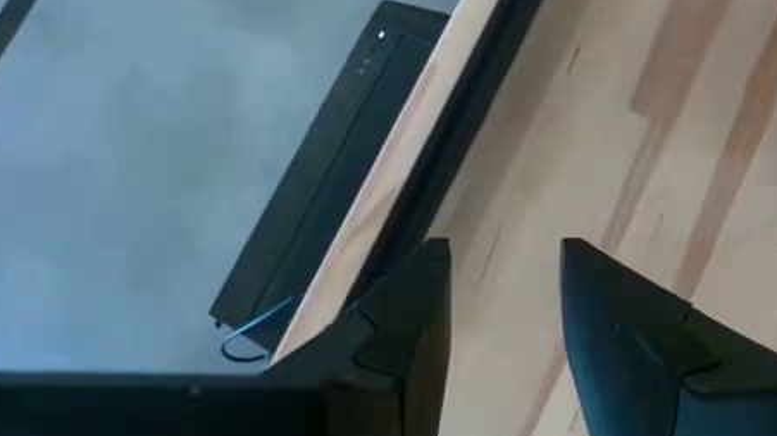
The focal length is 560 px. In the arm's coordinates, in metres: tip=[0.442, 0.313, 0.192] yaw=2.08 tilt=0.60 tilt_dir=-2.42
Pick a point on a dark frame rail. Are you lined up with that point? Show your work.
Dark frame rail: at (474, 114)
Going straight down, the gripper lands at: (534, 290)
Offset right in the image: about -0.029 m
Offset up in the image: about 0.096 m
Image right, in the arm's axes = (cos(yaw), sin(yaw)) = (cos(2.08), sin(2.08)) = (-0.487, 0.873)
Image up, in the arm's axes = (-sin(yaw), cos(yaw)) = (-0.873, -0.487)
Move = offset right * image right + offset up * image up = -0.029 * (-0.487, 0.873) + 0.096 * (-0.873, -0.487) = (-0.070, -0.072) m
Target = tip + move = (0.442, 0.313) + (-0.070, -0.072) = (0.372, 0.241) m
Length of the move = sqrt((-0.070)^2 + (-0.072)^2) = 0.100 m
Lined up (within 0.02 m)? 0.100 >= 0.02, so no
